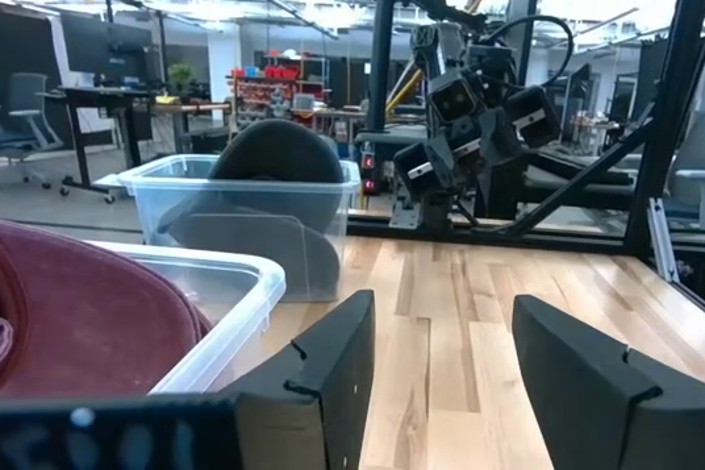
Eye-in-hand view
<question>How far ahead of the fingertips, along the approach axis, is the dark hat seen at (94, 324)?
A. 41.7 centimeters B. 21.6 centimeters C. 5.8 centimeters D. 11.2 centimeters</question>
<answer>D.</answer>
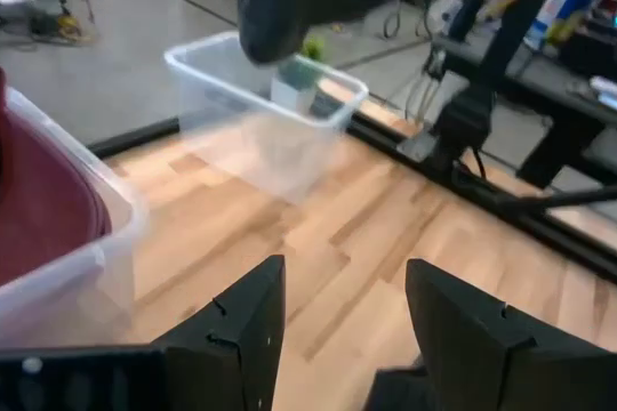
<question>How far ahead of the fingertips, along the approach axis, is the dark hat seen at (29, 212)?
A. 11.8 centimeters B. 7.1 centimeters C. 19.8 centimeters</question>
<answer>C.</answer>
